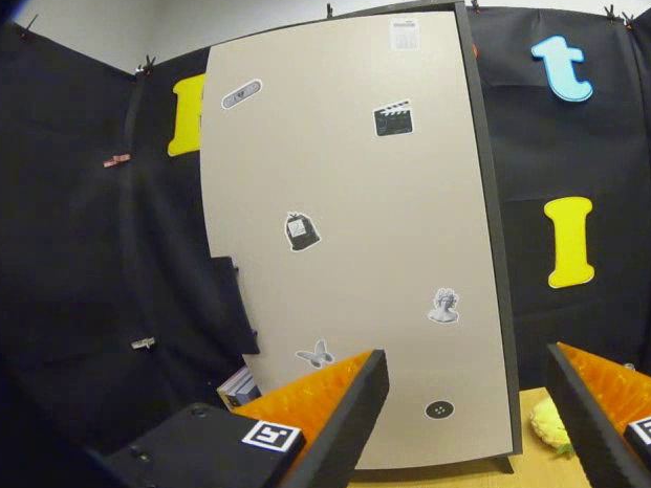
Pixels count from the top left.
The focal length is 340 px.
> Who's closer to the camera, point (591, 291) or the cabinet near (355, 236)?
cabinet near (355, 236)
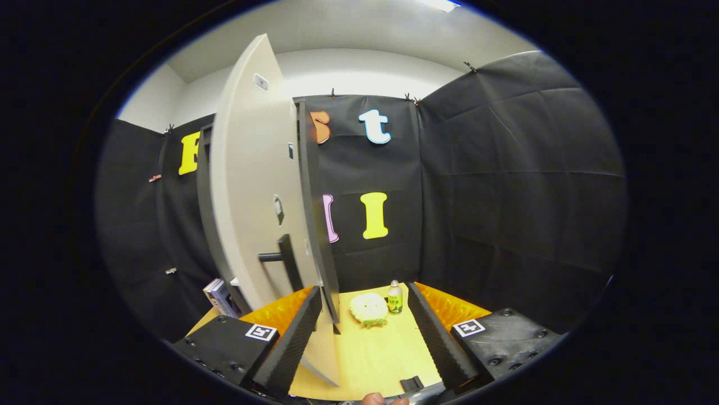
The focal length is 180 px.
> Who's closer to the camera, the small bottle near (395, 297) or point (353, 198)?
small bottle near (395, 297)
